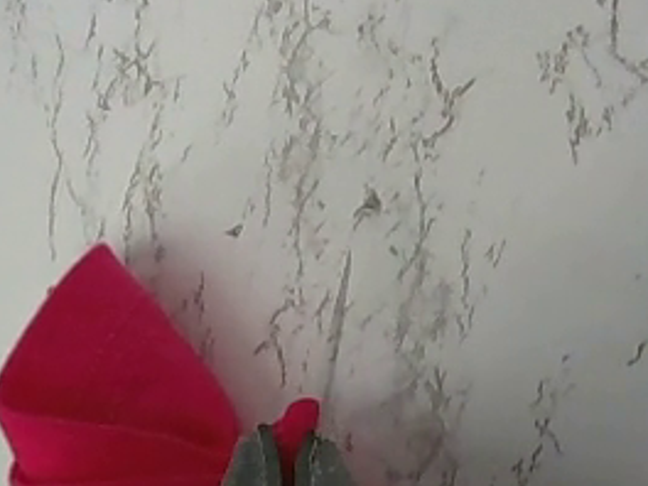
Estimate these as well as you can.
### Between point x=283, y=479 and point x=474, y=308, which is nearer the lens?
Point x=283, y=479.

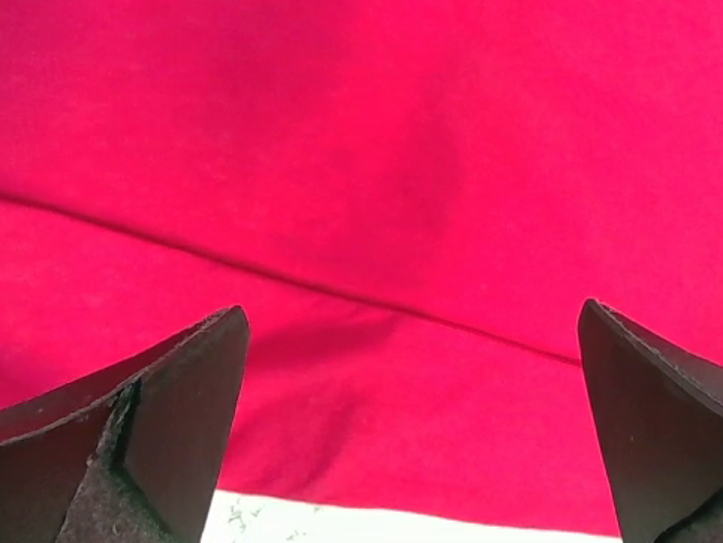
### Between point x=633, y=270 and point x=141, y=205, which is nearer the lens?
Point x=141, y=205.

